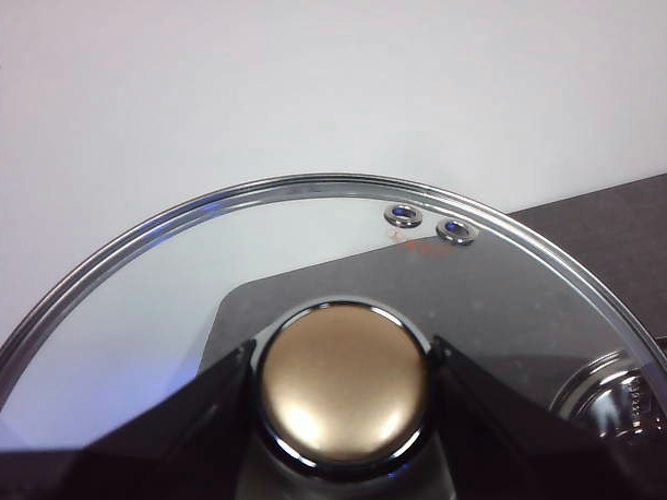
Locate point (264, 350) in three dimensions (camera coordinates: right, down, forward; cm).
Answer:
(-1.6, 2.3, 11.5)

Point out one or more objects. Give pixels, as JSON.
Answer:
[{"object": "glass lid", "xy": [205, 287]}]

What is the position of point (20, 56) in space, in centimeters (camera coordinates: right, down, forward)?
(-40.7, -25.2, 65.5)

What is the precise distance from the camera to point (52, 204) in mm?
761

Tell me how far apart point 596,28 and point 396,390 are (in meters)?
0.78

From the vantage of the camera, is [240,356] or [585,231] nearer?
[240,356]

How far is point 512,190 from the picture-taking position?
845 mm

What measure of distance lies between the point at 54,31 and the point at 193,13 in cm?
17.8

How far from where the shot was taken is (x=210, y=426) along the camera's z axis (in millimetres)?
93

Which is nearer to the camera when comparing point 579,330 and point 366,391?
point 366,391

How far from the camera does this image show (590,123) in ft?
2.55

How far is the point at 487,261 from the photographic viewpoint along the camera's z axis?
0.594ft

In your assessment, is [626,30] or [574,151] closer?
[626,30]

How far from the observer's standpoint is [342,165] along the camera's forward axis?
2.655ft

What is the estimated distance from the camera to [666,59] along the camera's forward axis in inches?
28.33

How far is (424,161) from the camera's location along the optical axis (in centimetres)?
81.0

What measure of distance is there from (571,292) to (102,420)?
0.525 feet

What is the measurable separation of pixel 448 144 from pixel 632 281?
0.33 metres
